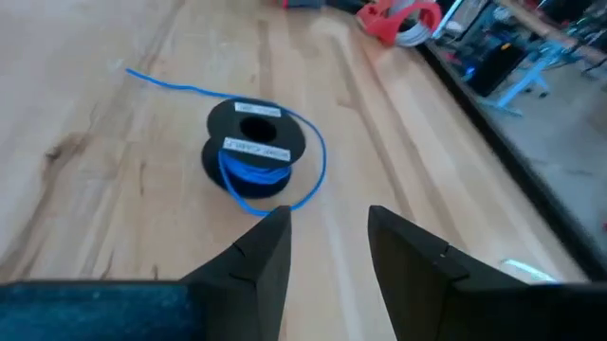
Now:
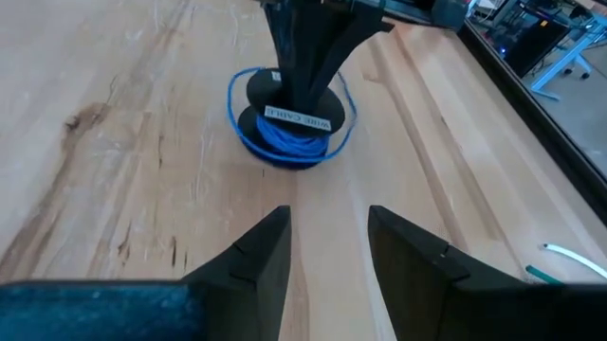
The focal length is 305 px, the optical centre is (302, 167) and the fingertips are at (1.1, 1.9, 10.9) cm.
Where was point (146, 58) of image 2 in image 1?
[127, 86]
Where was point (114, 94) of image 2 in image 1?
[95, 123]
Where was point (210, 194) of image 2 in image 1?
[191, 220]
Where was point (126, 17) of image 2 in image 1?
[108, 44]
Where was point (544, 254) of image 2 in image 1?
[504, 269]
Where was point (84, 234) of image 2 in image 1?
[66, 264]
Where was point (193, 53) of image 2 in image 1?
[174, 81]
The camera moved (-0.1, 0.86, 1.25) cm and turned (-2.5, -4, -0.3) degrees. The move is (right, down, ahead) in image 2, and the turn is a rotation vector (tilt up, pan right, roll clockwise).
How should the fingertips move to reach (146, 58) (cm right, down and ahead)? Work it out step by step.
Match in image 1: (127, 86)
Lens distortion: small
With the camera's turn undone = (127, 86) rotated by (2.5, 4, 0.3) degrees = (153, 74)
Disparity in y = 74 - 58 = 16 px
Pixels from centre = 74 - 167 = -93 px
Depth = (focal length · move down - pixels from centre · move ahead) / disparity = (305 · 0.86 - (-93) · 1.25) / 16 = (262.3 - (-116.25)) / 16 = 378.55 / 16 = 23.7 cm
Right of the camera ≈ -12.3 cm
Down from the camera ≈ -8.6 cm
Offset = (right, down, depth) - fingertips = (-12.3, -8.6, 23.7) - (1.1, 1.9, 10.9) = (-13.4, -10.5, 12.8) cm
Would closing now pinch that exact spot? no
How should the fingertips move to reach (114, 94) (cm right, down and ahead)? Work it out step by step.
Match in image 1: (95, 123)
Lens distortion: small
With the camera's turn undone = (95, 123) rotated by (2.5, 4, 0.3) degrees = (124, 111)
Disparity in y = 111 - 94 = 17 px
Pixels from centre = 111 - 167 = -56 px
Depth = (focal length · move down - pixels from centre · move ahead) / disparity = (305 · 0.86 - (-56) · 1.25) / 17 = (262.3 - (-70)) / 17 = 332.3 / 17 = 19.5 cm
Right of the camera ≈ -12.2 cm
Down from the camera ≈ -4.8 cm
Offset = (right, down, depth) - fingertips = (-12.2, -4.8, 19.5) - (1.1, 1.9, 10.9) = (-13.3, -6.7, 8.6) cm
Would closing now pinch that exact spot? no
